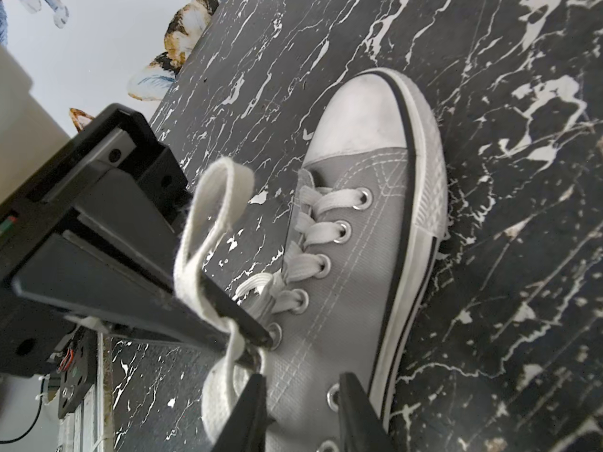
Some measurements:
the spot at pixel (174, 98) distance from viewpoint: 19.9 in
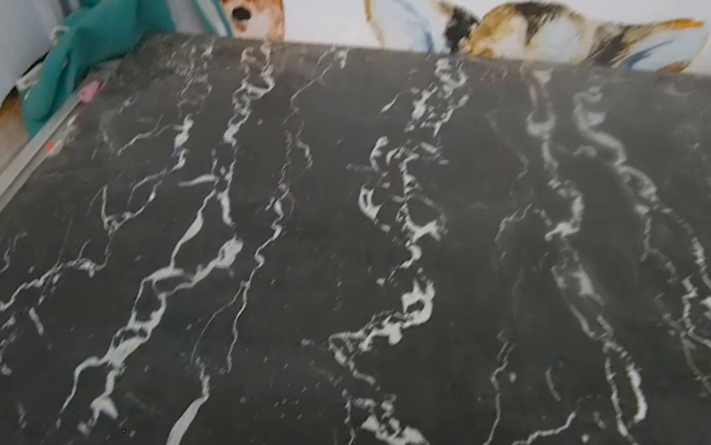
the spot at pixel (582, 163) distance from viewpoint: 12.7 in
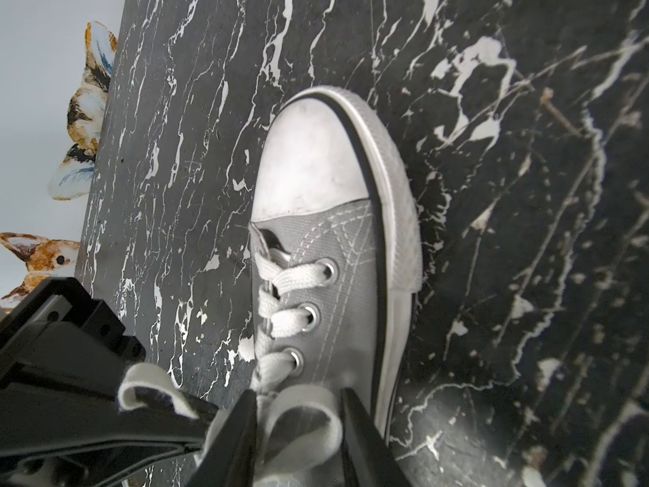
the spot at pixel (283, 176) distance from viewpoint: 4.5 in
